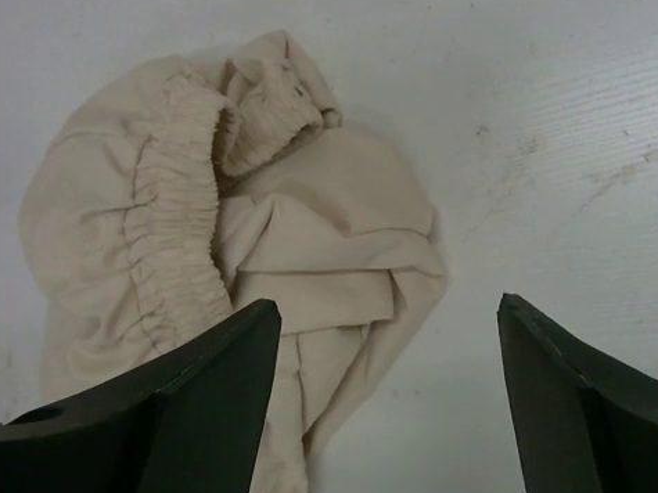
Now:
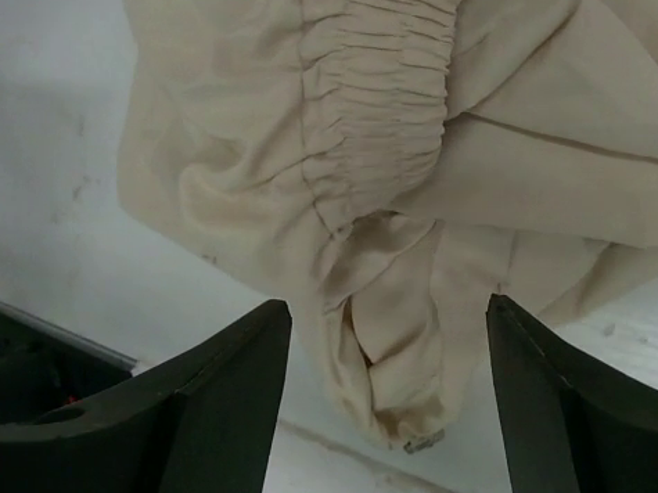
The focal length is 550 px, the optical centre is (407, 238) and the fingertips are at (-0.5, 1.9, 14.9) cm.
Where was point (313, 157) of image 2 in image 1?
[146, 316]
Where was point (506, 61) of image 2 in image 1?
[248, 238]
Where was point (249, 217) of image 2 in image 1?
[113, 364]
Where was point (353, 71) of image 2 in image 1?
[159, 262]
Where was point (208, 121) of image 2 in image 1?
[79, 309]
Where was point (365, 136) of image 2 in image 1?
[176, 297]
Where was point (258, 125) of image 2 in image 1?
[108, 304]
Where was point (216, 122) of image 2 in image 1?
[84, 308]
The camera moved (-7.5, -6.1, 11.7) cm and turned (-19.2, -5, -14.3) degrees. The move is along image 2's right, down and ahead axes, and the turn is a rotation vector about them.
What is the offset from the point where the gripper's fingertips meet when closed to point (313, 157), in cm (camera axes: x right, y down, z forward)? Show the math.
Same point in image 1: (146, 316)
Lens distortion: small
Corrected for the turn = (146, 316) rotated by (19.2, 5, 14.3) degrees = (208, 71)
Parallax in x = 208 - 313 = -105 px
Pixels from centre = 208 - 407 = -199 px
Depth = (focal length × move right - pixels from centre × move ahead) / parallax = (550 × (-7.5) - (-199) × 11.7) / (-105) = (-4125 - (-2328.3)) / (-105) = -1796.7 / (-105) = 17.1 cm
Right of the camera = (x - centre x) × depth / focal length = (313 - 407) × 17.1 / 550 = -2.9 cm
Down from the camera = (y - centre y) × depth / focal length = (157 - 238) × 17.1 / 550 = -2.5 cm
From the fingertips = (right, down, depth) - fingertips = (-2.9, -2.5, 17.1) - (-0.5, 1.9, 14.9) = (-2.4, -4.4, 2.2) cm
Between the fingers? no
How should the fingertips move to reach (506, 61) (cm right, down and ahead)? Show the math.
Same point in image 1: (248, 238)
Lens distortion: small
Corrected for the turn = (248, 238) rotated by (19.2, 5, 14.3) degrees = (319, 14)
Parallax in x = 319 - 506 = -187 px
Pixels from centre = 319 - 407 = -88 px
Depth = (focal length × move right - pixels from centre × move ahead) / parallax = (550 × (-7.5) - (-88) × 11.7) / (-187) = (-4125 - (-1029.6)) / (-187) = -3095.4 / (-187) = 16.6 cm
Right of the camera = (x - centre x) × depth / focal length = (506 - 407) × 16.6 / 550 = 3.0 cm
Down from the camera = (y - centre y) × depth / focal length = (61 - 238) × 16.6 / 550 = -5.3 cm
From the fingertips = (right, down, depth) - fingertips = (3.0, -5.3, 16.6) - (-0.5, 1.9, 14.9) = (3.5, -7.2, 1.7) cm
Between the fingers? no
